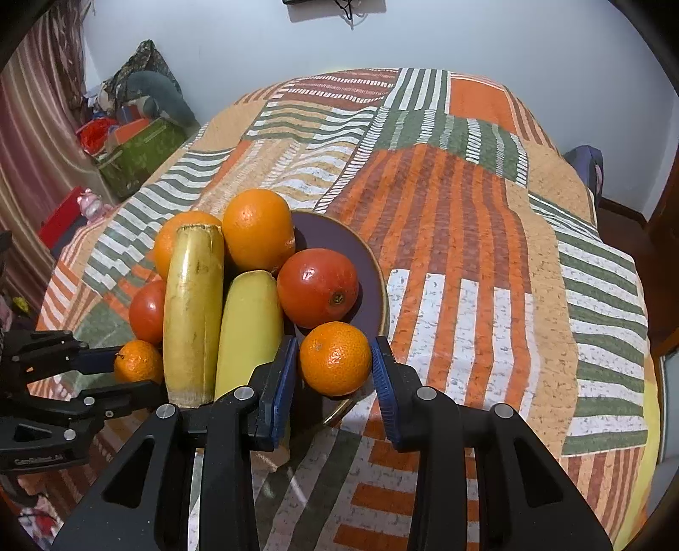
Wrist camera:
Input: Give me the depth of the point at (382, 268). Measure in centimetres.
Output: The point at (382, 268) sits about 17.5 centimetres away.
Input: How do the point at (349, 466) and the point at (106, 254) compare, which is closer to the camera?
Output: The point at (349, 466) is closest.
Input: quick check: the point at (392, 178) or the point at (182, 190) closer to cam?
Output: The point at (392, 178).
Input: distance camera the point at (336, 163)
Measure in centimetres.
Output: Roughly 27.4 centimetres.
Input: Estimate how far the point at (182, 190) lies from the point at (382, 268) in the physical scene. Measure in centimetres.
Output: About 32.1 centimetres.
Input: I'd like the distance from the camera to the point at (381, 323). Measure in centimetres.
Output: 13.8 centimetres.
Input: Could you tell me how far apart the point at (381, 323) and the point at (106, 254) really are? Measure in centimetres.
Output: I get 35.7 centimetres.
